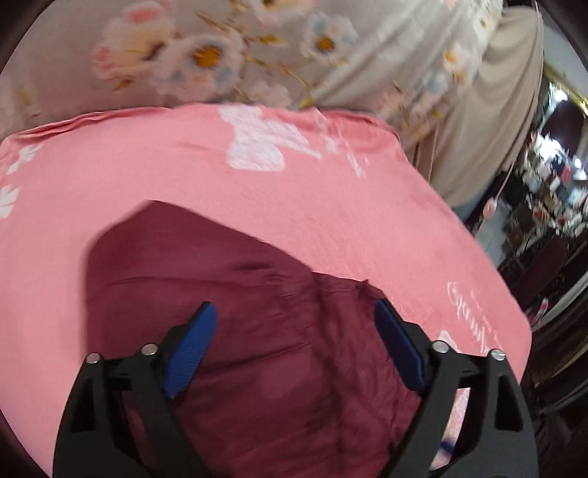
the spot at pixel (x=199, y=147) camera distance (inches):
14.8
range the spot at pixel (x=344, y=60) to the spot at pixel (x=236, y=389) (inches):
28.6
depth at the spot at pixel (x=458, y=299) (inches):
12.7
farther from lens, the spot at pixel (x=251, y=96) or the spot at pixel (x=383, y=257):
spot at pixel (x=251, y=96)
real distance the spot at pixel (x=458, y=299) to the spot at pixel (x=281, y=125) (inches):
21.8
the spot at pixel (x=383, y=257) ↔ the spot at pixel (x=251, y=96) distance (inches):
20.6
the spot at pixel (x=236, y=389)-the spot at pixel (x=281, y=125) closer to camera:
spot at pixel (x=236, y=389)
